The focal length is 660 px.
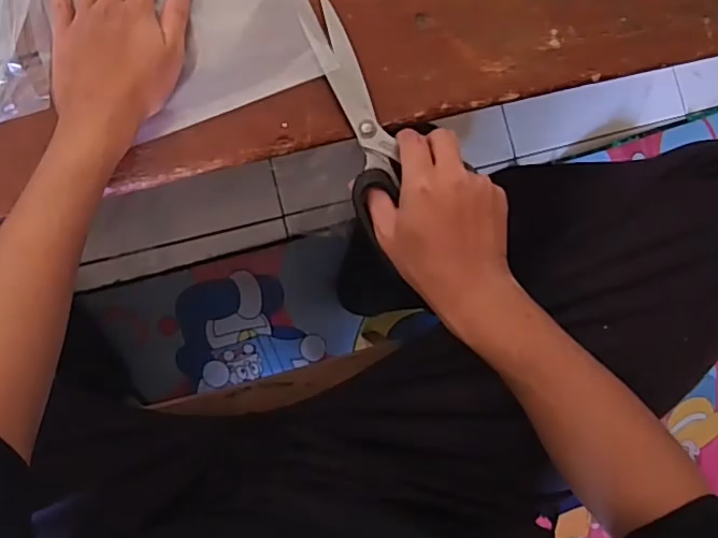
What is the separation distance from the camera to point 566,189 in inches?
23.04

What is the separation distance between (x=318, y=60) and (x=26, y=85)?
0.700 feet

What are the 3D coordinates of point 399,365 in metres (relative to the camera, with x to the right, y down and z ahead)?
(0.034, 0.081, 0.548)

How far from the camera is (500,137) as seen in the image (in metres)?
0.815

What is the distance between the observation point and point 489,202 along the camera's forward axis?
0.428 metres

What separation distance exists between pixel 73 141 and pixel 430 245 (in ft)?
0.778

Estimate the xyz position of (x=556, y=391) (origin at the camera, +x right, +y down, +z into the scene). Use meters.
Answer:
(0.128, 0.079, 0.406)

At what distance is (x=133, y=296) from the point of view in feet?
2.392

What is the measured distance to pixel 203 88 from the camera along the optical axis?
45.2 cm

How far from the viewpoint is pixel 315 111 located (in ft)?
1.542

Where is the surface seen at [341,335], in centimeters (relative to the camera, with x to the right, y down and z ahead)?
(-1.9, 7.8, 76.7)

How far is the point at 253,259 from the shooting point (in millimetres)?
752

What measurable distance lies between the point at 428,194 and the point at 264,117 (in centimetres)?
13.5

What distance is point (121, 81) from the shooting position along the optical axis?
1.311 feet

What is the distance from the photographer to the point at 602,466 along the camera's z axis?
393 millimetres
